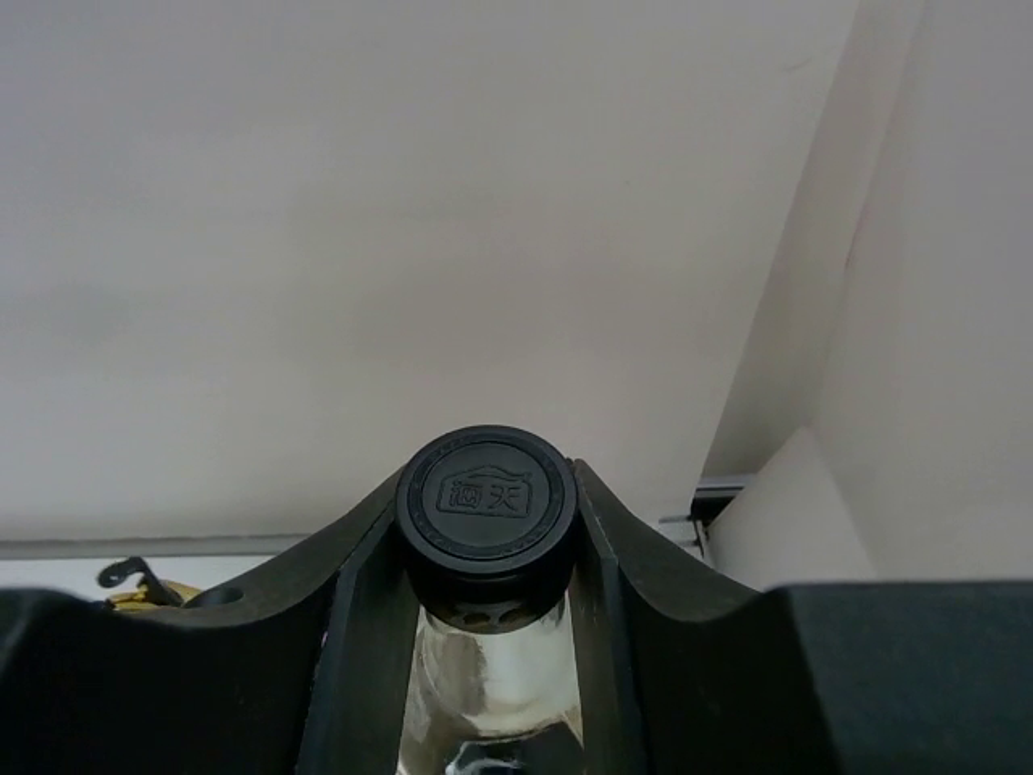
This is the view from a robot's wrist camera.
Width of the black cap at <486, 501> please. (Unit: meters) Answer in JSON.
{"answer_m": 0.028}
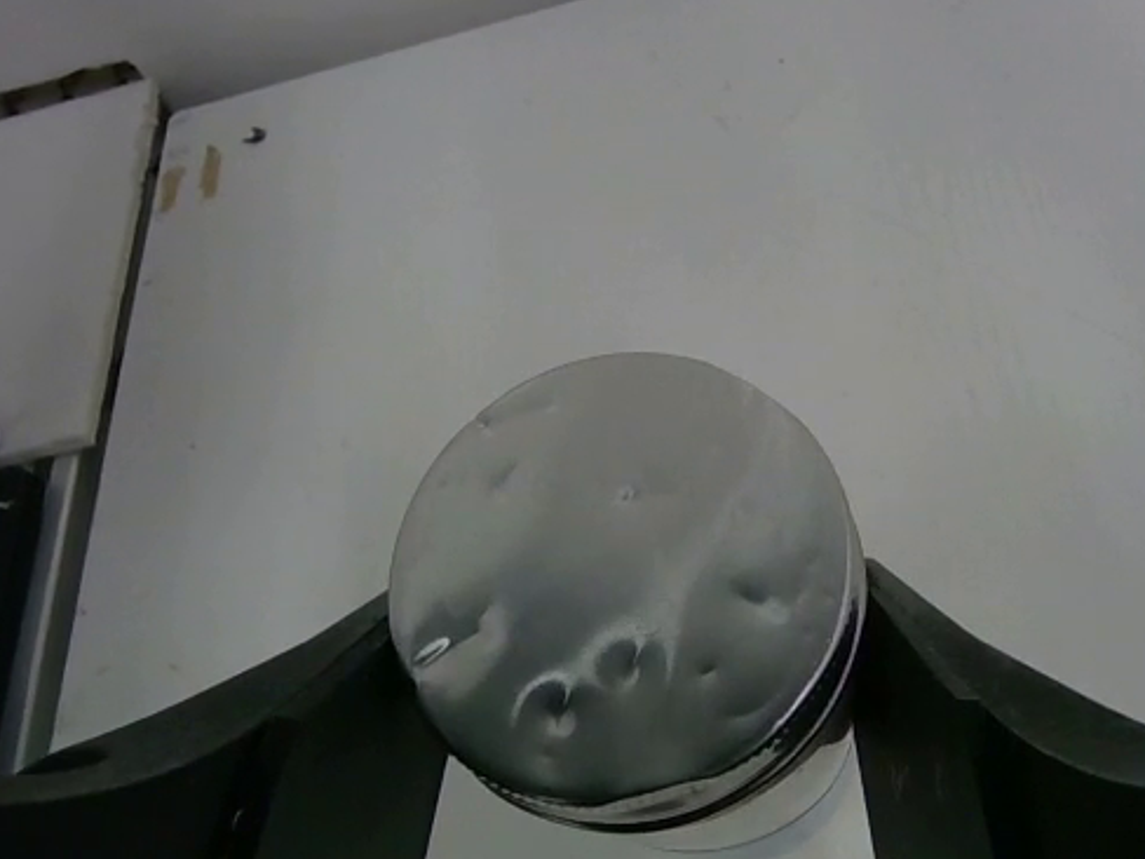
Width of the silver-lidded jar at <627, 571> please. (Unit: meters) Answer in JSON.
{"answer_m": 0.058}
